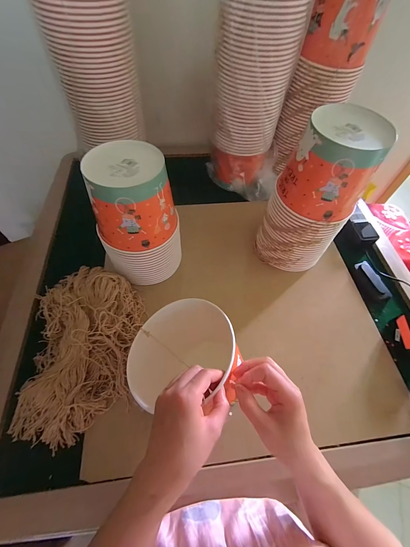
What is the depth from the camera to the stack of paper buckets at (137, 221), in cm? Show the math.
Edges: (116, 140), (154, 284)
Physical size across the view: about 28.9 cm
Apparent size = sqrt((154 - 116)^2 + (284 - 140)^2) = 149 px
Focal length: about 240 px
Distance from the camera = focal length * physical size / apparent size = 240 * 28.9 / 149 = 46.6 cm
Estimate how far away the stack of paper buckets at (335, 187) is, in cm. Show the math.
Edges: (367, 108), (271, 266)
Physical size across the view: about 37.8 cm
Apparent size = sqrt((367 - 271)^2 + (266 - 108)^2) = 185 px
Distance from the camera = focal length * physical size / apparent size = 240 * 37.8 / 185 = 49.0 cm
